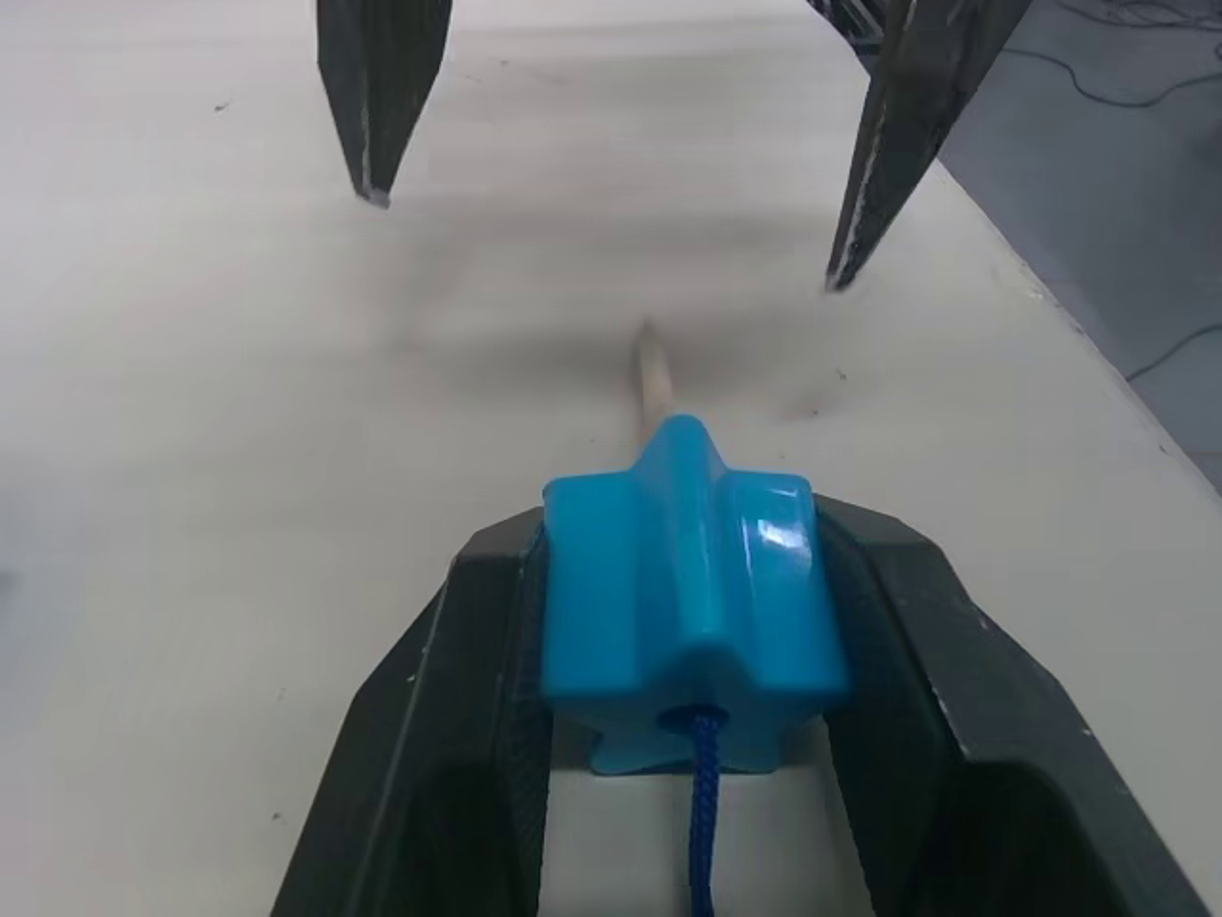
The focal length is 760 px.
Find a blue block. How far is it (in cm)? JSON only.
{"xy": [690, 600], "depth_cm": 7.0}
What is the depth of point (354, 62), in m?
0.111
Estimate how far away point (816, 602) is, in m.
0.078
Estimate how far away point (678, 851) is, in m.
0.084
